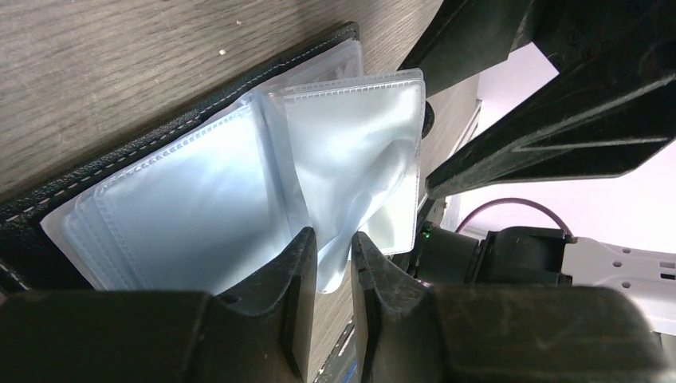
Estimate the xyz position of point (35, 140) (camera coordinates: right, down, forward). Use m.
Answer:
(-0.064, -0.011, 0.072)

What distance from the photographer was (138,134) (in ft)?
0.30

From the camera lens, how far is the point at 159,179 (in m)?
0.10

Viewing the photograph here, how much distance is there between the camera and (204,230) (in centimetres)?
11.2

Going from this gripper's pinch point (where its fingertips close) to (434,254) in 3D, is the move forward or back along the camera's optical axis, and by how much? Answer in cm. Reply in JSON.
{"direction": "forward", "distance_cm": 20.5}

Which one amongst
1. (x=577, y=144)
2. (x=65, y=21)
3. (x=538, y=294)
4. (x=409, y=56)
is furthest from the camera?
(x=409, y=56)

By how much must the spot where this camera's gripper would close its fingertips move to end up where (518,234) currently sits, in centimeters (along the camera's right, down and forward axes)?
(17.8, 2.2, 18.4)

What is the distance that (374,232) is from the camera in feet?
0.52

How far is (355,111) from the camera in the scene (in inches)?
4.77

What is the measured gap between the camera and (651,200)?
518 millimetres

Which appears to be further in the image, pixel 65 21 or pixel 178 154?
pixel 178 154

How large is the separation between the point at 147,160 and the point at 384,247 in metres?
0.11

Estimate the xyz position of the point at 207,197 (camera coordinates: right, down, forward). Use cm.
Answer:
(-4.2, 0.1, 11.0)

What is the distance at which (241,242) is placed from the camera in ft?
0.42

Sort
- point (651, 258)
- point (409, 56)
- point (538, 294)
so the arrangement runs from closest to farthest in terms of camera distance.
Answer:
point (538, 294) < point (409, 56) < point (651, 258)

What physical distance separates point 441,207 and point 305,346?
1.239 feet

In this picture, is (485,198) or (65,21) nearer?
(65,21)

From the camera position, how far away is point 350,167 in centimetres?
13.3

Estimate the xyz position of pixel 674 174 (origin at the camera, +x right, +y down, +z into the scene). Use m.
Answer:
(0.478, -0.028, 0.485)

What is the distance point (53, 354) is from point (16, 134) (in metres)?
0.06

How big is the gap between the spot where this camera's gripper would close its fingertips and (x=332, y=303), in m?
0.11

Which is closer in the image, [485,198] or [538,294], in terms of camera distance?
[538,294]

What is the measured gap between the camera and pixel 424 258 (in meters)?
0.36

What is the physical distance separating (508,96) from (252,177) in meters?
0.54

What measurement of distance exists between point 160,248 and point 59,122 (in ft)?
0.14

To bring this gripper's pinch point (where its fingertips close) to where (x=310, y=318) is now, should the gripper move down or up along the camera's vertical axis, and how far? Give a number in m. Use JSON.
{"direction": "down", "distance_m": 0.024}
